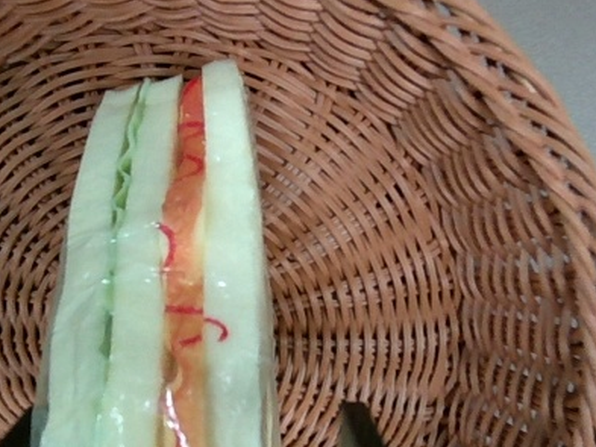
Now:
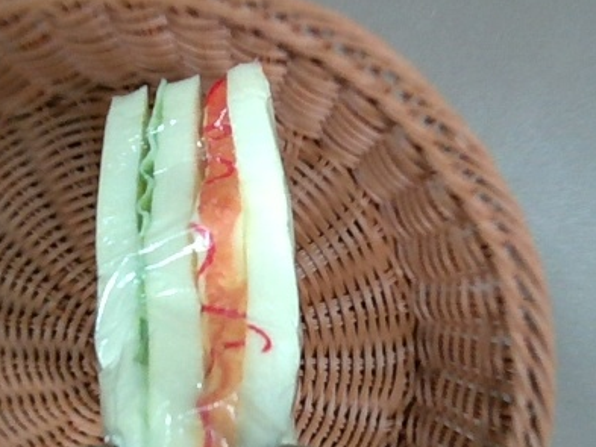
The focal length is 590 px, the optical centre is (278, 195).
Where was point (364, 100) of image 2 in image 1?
[415, 38]
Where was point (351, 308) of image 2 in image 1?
[389, 283]
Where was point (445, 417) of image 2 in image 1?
[494, 407]
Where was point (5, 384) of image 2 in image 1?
[3, 364]
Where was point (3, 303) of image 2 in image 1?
out of view
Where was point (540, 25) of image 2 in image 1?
out of view
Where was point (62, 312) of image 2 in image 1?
hidden
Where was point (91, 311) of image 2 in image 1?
hidden
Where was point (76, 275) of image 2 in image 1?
hidden
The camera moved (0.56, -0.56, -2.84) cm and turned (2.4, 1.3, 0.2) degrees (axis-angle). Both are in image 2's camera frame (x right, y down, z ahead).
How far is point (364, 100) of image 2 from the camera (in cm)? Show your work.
Same point in image 1: (415, 38)
Lens distortion: small
Without the rotation = (415, 38) rotated by (-2.4, -1.3, -0.2) degrees = (399, 64)
Disparity in y = 64 − 100 = -36 px
Pixels from centre = 64 − 195 = -131 px
Depth = (focal length × move down − pixels from centre × move ahead) / disparity = (590 × (-0.56) − (-131) × (-2.84)) / (-36) = (-330.4 − 372.04) / (-36) = -702.44 / (-36) = 19.5 cm
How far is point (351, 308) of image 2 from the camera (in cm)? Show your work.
Same point in image 1: (389, 283)
Lens distortion: small
Without the rotation = (389, 283) rotated by (-2.4, -1.3, -0.2) degrees = (376, 308)
Disparity in x = 376 − 351 = 25 px
Pixels from centre = 376 − 278 = 98 px
Depth = (focal length × move right − pixels from centre × move ahead) / disparity = (590 × 0.56 − 98 × (-2.84)) / 25 = (330.4 − (-278.32)) / 25 = 608.72 / 25 = 24.3 cm
